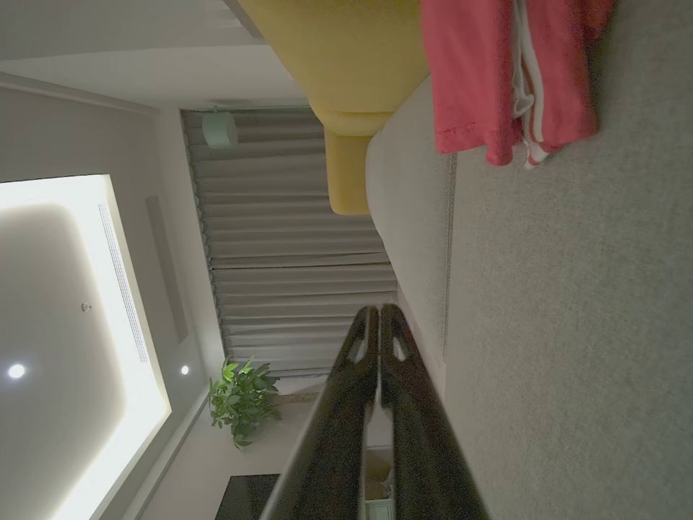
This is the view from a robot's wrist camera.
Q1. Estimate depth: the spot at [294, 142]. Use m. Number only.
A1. 3.77

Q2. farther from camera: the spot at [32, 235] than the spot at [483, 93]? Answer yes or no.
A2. yes

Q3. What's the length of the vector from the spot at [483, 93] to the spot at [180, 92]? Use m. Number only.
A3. 3.19

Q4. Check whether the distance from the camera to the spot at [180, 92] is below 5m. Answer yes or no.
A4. yes

